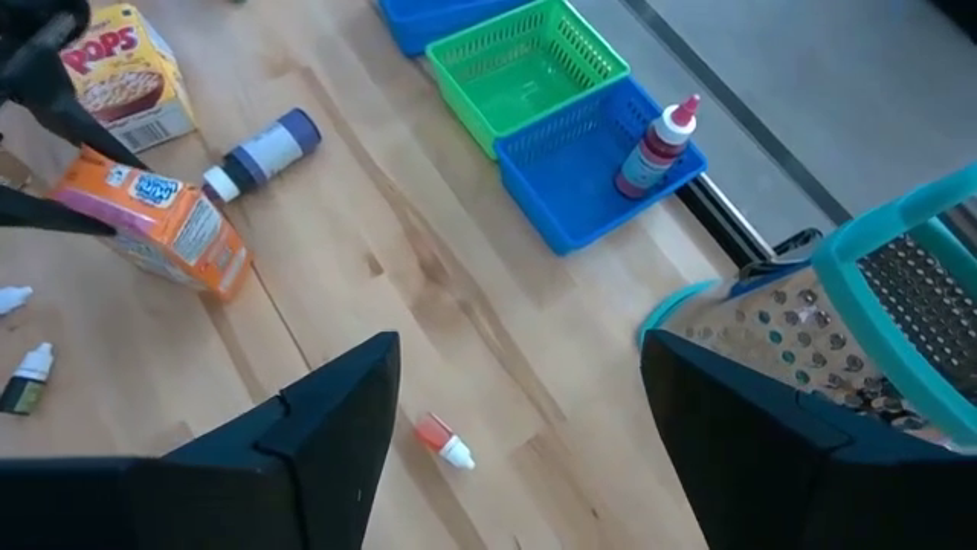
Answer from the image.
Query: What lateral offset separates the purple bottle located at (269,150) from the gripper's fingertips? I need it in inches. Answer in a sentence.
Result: The side-to-side move that centers the gripper on the purple bottle located at (269,150) is 7.3 in left.
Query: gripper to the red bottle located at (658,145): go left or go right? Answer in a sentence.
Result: Relative to the end effector, the red bottle located at (658,145) falls on the right.
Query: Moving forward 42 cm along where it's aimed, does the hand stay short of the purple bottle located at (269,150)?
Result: No
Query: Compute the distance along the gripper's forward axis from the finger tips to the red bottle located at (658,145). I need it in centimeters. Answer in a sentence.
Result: The forward offset of the red bottle located at (658,145) from the gripper's fingertips along the gripper's pointing direction is 30.6 cm.
